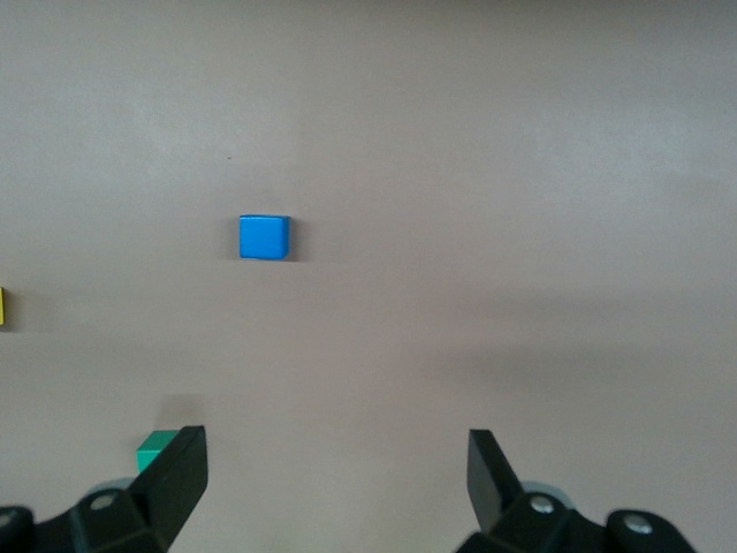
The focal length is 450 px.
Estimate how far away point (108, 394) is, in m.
0.60
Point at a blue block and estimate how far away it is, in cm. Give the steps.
Position in the image: (264, 236)
Opposite edges: (238, 237), (290, 237)
Span in the image = 290 - 238 = 52 px
Physical span ≈ 6.0 cm
Distance from the camera = focal length * physical span / span in the image = 450 * 6.0 / 52 = 51.9 cm
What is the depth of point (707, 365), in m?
0.61
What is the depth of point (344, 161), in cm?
54.7
